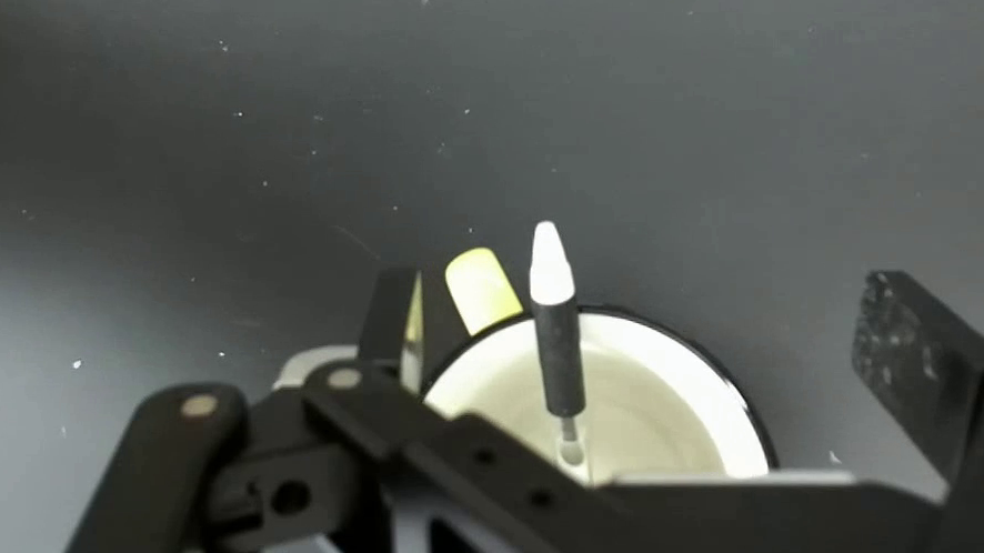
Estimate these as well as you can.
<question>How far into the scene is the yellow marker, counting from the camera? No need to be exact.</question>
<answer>23 cm</answer>
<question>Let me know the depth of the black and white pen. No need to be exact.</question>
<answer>19 cm</answer>
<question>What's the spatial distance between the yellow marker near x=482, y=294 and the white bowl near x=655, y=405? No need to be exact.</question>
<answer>6 cm</answer>
